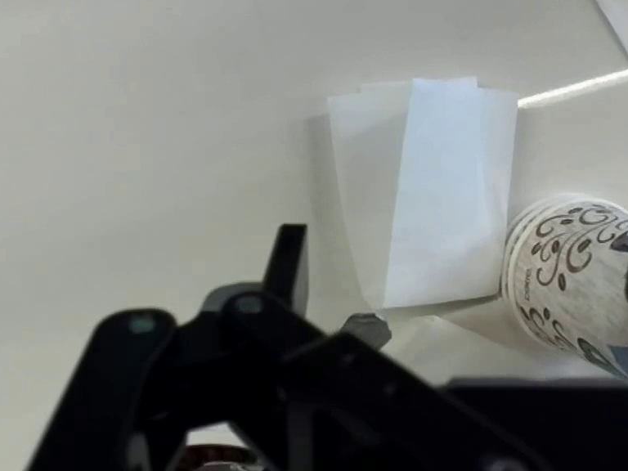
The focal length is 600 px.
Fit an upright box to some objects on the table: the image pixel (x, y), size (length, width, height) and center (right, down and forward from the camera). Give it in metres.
- white paper sheet: [423, 167]; [0.111, 0.094, 0.049]; [0.058, -0.023, 0.306] m
- white paper strip: [444, 239]; [0.108, 0.062, 0.047]; [0.064, -0.023, 0.307] m

